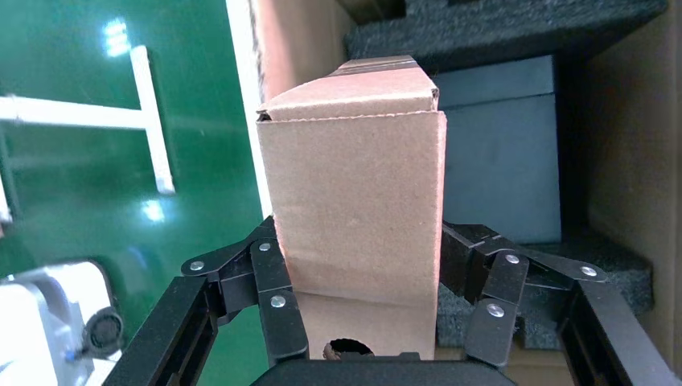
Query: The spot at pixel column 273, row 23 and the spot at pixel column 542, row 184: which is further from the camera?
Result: spot at pixel column 542, row 184
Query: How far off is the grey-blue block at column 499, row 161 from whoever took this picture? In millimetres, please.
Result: 406
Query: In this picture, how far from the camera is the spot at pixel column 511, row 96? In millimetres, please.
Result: 380
